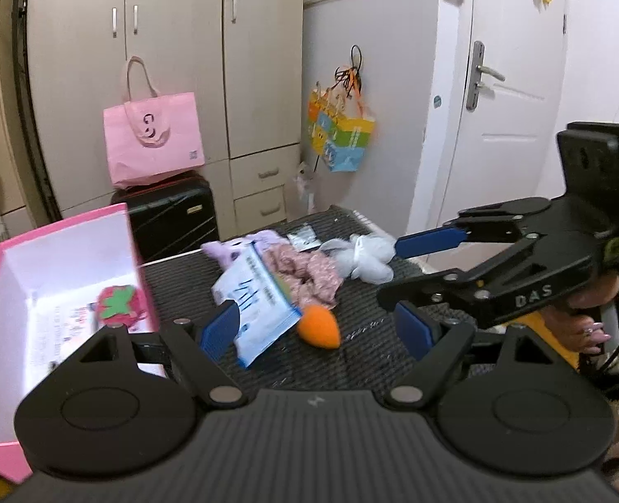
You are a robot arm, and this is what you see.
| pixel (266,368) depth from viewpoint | 0.298 metres. |
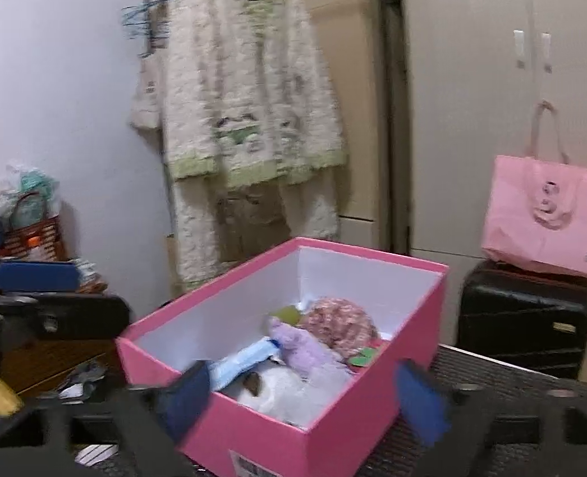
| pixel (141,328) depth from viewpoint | 0.359 metres. |
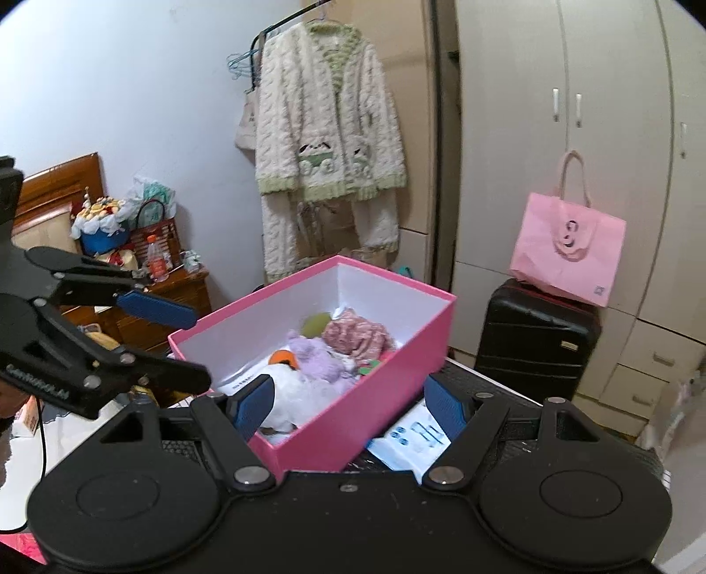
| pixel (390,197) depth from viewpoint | 1.283 metres. |
